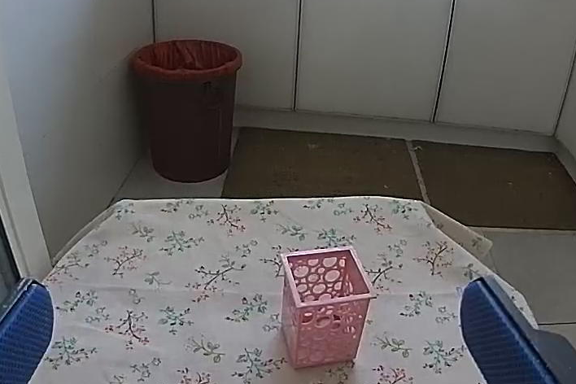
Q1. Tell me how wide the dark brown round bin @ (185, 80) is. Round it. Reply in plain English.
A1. Just about 9 inches.

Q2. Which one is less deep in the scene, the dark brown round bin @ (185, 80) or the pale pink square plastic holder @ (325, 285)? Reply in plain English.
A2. The pale pink square plastic holder is nearer the lens.

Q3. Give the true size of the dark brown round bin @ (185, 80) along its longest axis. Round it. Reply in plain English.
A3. Looks like 15 inches.

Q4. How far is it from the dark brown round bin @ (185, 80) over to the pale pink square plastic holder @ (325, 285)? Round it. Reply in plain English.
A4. They're about 27 inches apart.

